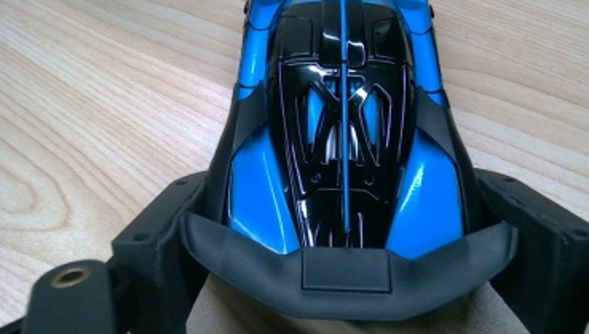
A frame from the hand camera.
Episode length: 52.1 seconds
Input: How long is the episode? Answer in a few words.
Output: 52.1 seconds
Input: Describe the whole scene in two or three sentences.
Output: A glossy blue and black toy car sits on a surface with a light wood grain. Dark gripper parts are on both sides of one end of the car. A thin blue stripe runs along the middle of its black top.
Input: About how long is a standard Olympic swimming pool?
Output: A standard Olympic swimming pool is 50 metres long.
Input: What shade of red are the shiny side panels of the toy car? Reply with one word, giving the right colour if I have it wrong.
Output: Blue
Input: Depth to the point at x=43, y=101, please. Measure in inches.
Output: 5.4 inches
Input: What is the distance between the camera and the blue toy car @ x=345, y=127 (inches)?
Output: 3.1 inches
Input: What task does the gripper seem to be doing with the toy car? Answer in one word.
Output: Grasping
